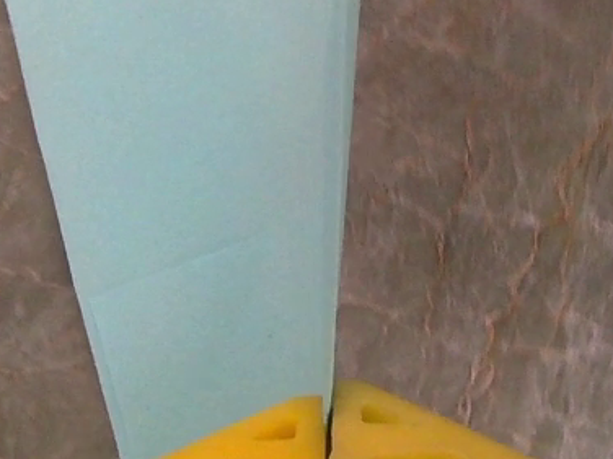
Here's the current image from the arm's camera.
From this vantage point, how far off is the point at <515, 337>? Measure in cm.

13.2 cm

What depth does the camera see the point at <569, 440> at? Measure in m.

0.127 m

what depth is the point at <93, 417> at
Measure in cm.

11.4 cm

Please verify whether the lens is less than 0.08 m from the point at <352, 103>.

No

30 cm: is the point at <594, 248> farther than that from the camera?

No

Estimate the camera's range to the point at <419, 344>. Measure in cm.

12.8 cm

